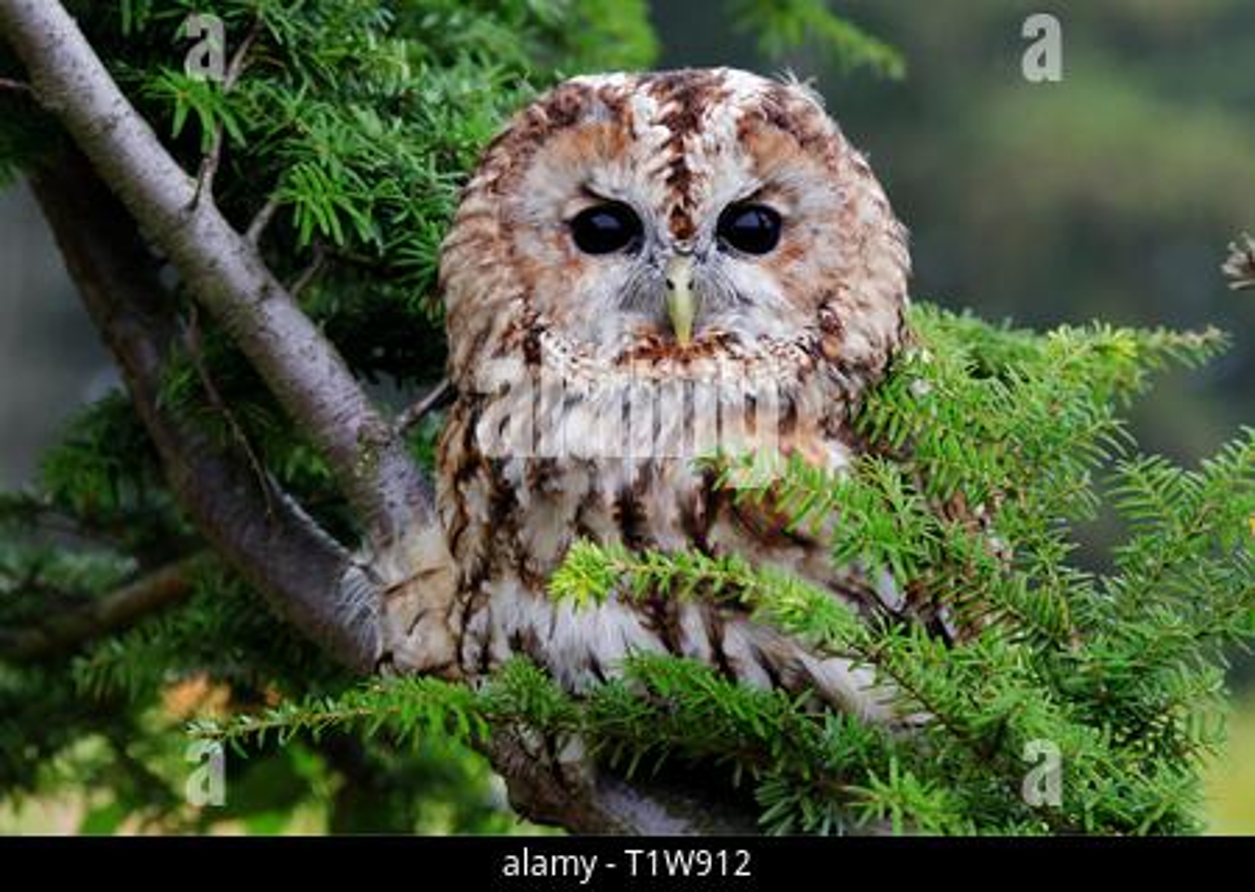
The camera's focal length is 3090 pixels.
The camera sees the thin twig @ 218,129 at a depth of 90 centimetres.
Measured from the camera, the owl @ 656,360 is 87 centimetres away.
In this image, the depth of the spot at pixel 90,216 is roughly 100 centimetres.
